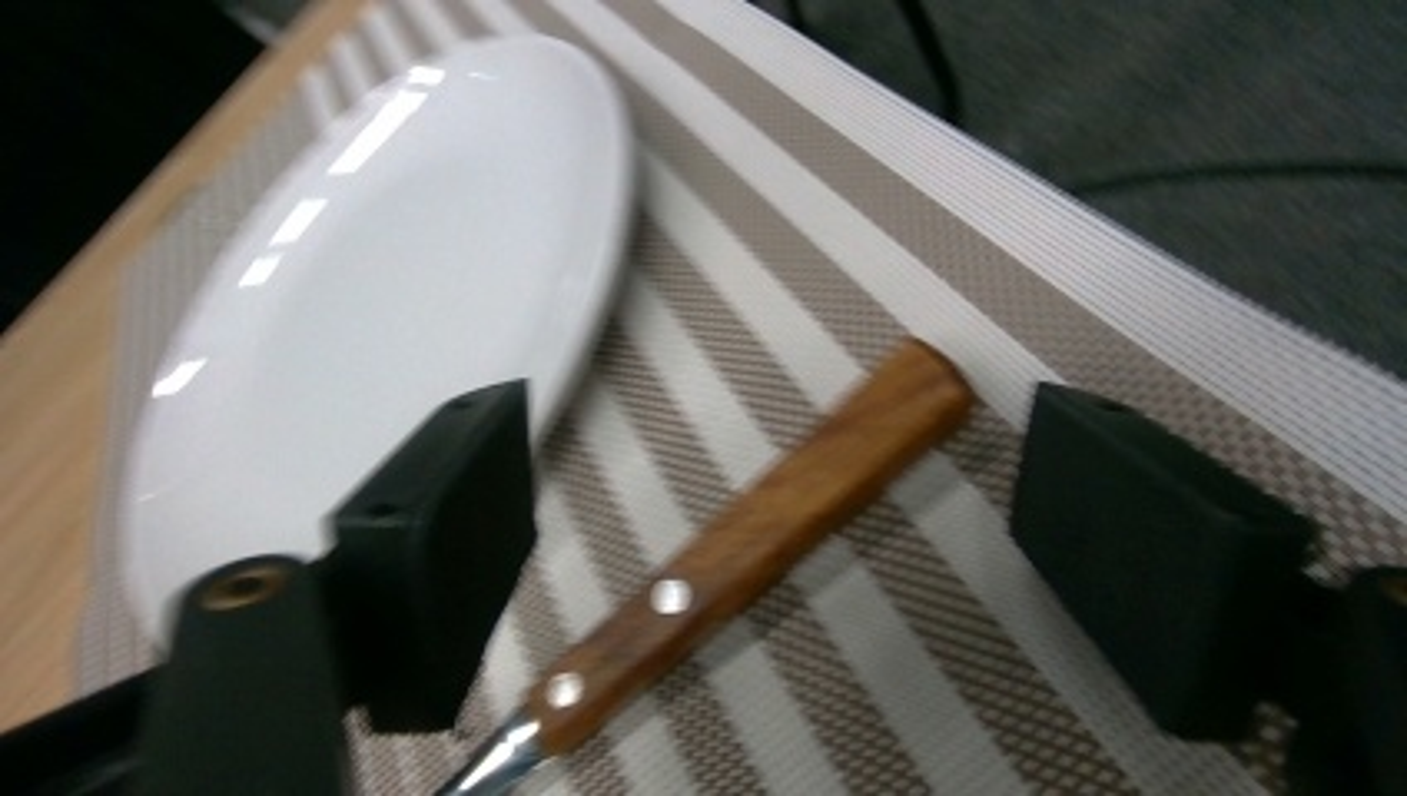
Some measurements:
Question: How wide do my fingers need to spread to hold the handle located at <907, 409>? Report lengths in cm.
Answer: Just about 1.4 cm.

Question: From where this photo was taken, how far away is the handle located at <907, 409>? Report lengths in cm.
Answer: Estimated at 12.1 cm.

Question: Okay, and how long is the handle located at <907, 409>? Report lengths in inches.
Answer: I'd say 3.9 in.

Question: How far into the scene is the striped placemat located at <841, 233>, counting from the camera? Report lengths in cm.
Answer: Its depth is about 15.7 cm.

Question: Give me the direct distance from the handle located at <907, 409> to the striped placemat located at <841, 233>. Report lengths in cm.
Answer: Roughly 5.2 cm.

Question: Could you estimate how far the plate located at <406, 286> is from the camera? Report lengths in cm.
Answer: That's 22.9 cm.

